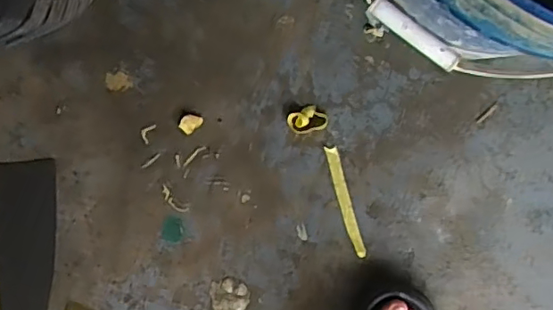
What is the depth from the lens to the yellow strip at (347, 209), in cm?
69.6
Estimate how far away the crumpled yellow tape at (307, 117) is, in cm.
68.2
